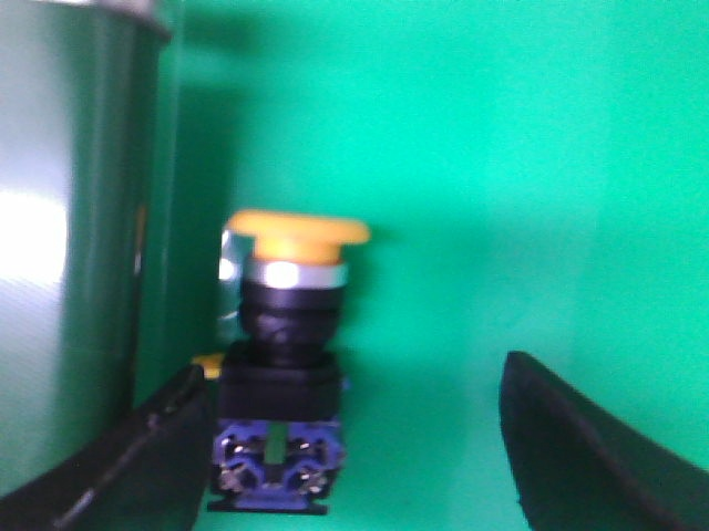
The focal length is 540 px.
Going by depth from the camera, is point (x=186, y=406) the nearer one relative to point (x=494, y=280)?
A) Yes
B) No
A
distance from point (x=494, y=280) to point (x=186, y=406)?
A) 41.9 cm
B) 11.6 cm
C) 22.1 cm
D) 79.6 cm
B
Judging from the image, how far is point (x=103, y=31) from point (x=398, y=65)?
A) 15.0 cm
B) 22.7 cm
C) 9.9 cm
C
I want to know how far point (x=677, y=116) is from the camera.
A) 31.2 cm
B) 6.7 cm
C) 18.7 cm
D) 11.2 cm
C
